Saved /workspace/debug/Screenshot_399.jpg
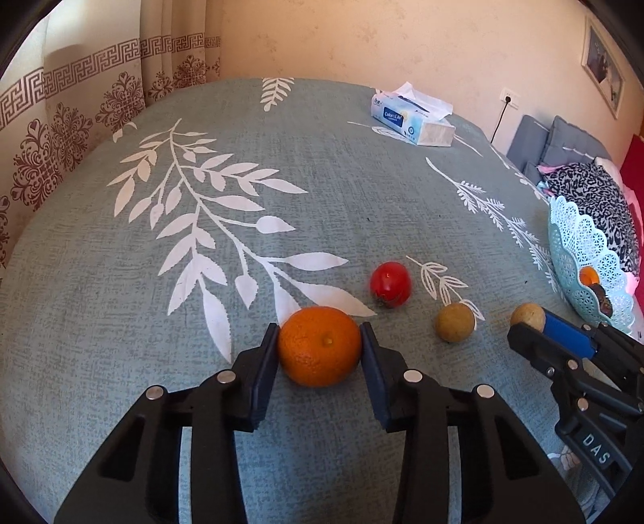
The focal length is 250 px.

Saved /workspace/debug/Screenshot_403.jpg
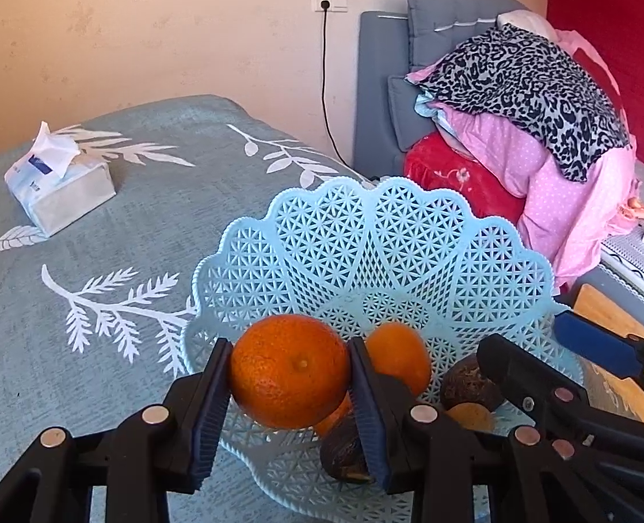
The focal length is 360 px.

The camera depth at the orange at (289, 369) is 9.7 centimeters.
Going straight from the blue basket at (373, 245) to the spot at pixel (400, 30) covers 145.1 centimeters.
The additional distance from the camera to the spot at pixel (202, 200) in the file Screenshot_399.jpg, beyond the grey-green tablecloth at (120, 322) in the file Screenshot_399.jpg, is 7.5 centimeters.
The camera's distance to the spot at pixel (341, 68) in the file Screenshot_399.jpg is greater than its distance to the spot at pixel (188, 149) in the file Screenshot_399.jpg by 58.9 centimeters.
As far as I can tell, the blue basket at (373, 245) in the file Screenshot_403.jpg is 25.3 centimeters from the camera.
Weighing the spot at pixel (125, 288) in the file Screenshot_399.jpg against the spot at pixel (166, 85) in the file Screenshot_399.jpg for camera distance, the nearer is the spot at pixel (125, 288) in the file Screenshot_399.jpg.
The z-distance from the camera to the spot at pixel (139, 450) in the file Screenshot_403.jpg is 6.0 centimeters.
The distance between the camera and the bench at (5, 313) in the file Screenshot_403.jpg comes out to 19.7 centimeters.
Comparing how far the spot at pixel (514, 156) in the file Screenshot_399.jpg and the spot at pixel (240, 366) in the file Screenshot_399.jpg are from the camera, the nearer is the spot at pixel (240, 366) in the file Screenshot_399.jpg.
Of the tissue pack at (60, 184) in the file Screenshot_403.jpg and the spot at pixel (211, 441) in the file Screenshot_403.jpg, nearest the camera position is the spot at pixel (211, 441) in the file Screenshot_403.jpg.
